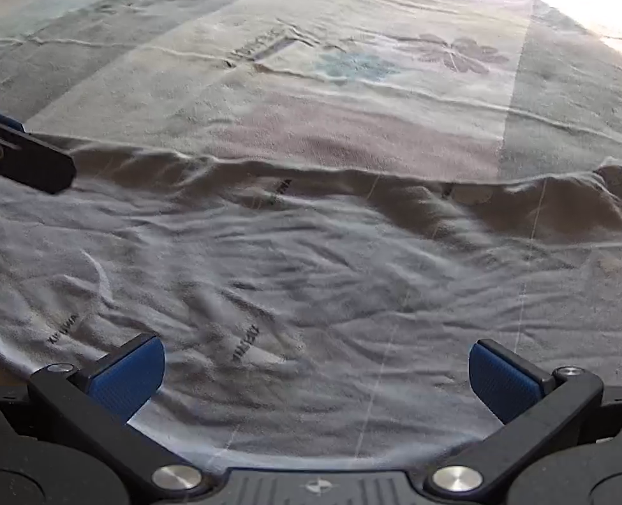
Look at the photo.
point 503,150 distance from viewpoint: 0.29 m
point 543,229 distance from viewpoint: 0.22 m
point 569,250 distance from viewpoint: 0.21 m
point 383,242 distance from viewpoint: 0.22 m
